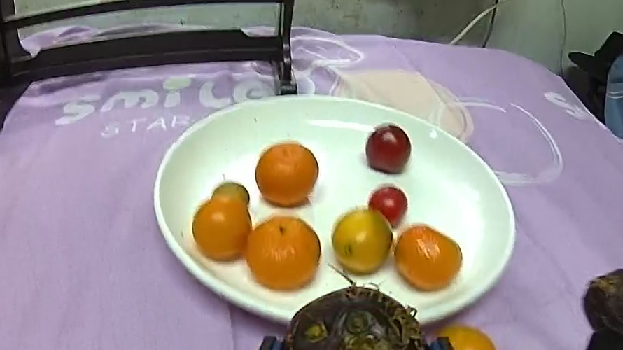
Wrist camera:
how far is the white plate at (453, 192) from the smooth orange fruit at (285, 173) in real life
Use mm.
141 millimeters.
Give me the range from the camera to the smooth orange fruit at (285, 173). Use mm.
289 millimeters.
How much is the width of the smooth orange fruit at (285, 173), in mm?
43 millimeters.
